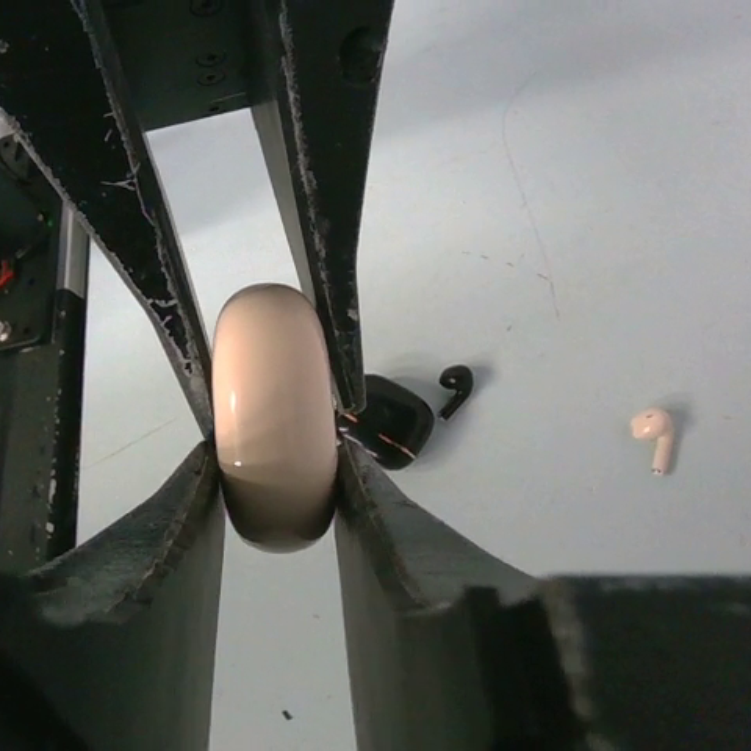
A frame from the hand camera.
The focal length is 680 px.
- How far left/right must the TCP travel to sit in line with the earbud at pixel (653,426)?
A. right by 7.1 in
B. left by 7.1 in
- A. right by 7.1 in
